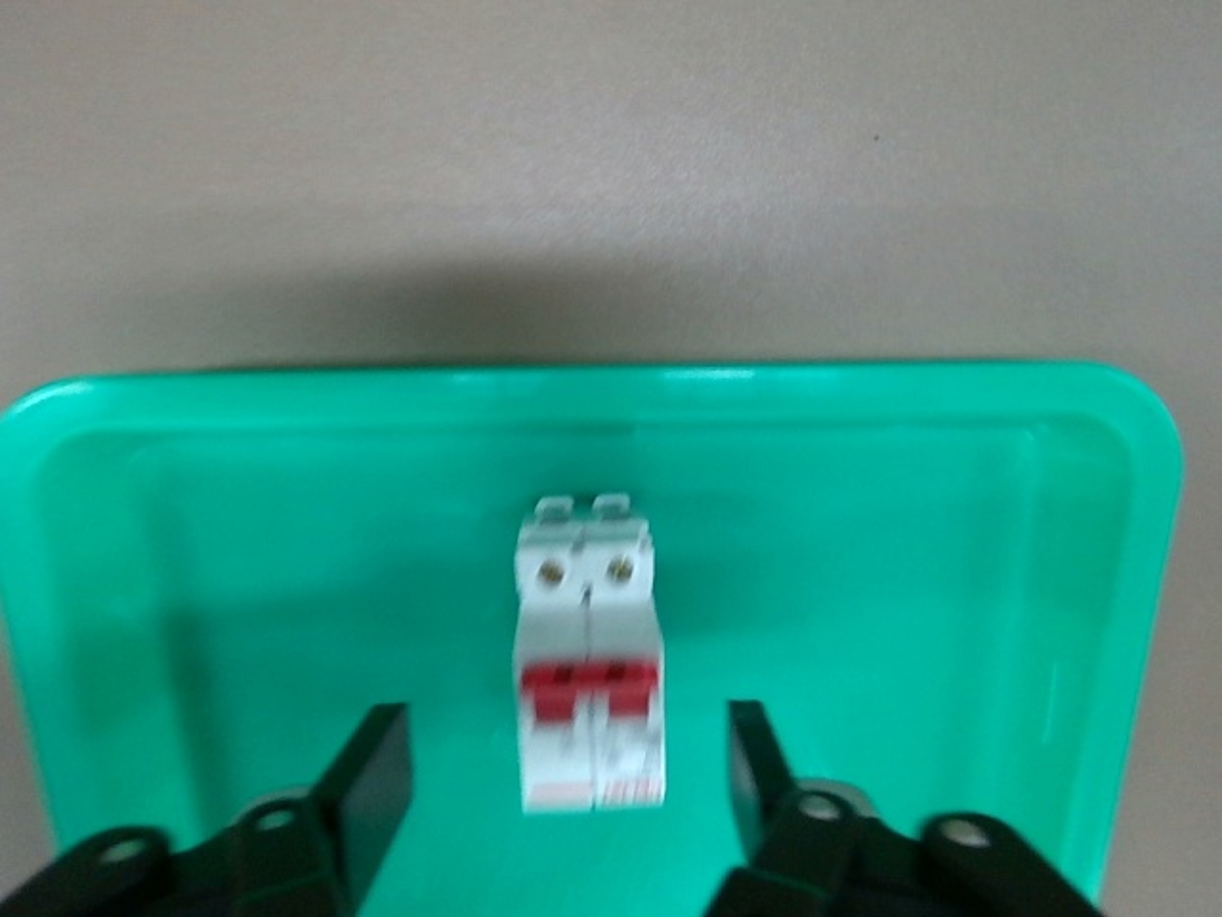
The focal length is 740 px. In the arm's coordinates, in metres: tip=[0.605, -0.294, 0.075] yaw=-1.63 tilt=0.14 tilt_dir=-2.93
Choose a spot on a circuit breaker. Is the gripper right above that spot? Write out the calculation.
Circuit breaker: at (590, 654)
Going straight down, the gripper lands at: (567, 708)
Gap right in the picture ~ 0.006 m
Gap up in the picture ~ 0.012 m
Picture right, in the arm's axes = (cos(yaw), sin(yaw)) = (cos(-1.63), sin(-1.63)) = (-0.059, -0.998)
Picture up, in the arm's axes = (-sin(yaw), cos(yaw)) = (0.998, -0.059)
Move = gap right * picture right + gap up * picture up = 0.006 * (-0.059, -0.998) + 0.012 * (0.998, -0.059) = (0.012, -0.007) m
New position = tip + move = (0.605, -0.294) + (0.012, -0.007) = (0.617, -0.301) m
Distance to move = sqrt(0.012**2 + (-0.007)**2) = 0.014 m
Lined up (within 0.02 m)? 0.014 < 0.02, so yes
